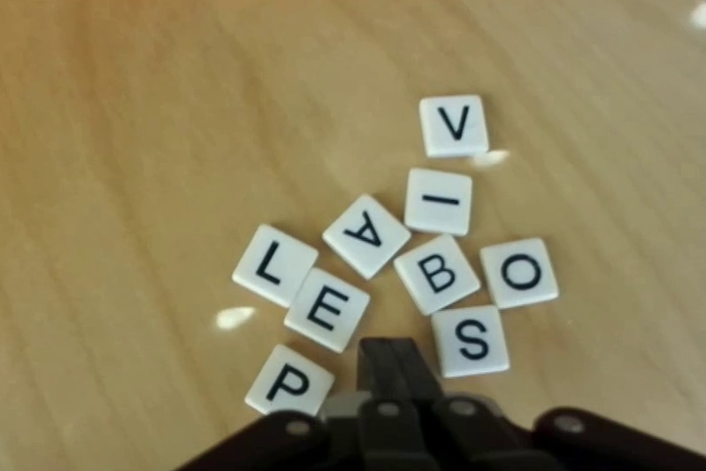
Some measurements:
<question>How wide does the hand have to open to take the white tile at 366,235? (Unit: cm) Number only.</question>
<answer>1.9</answer>
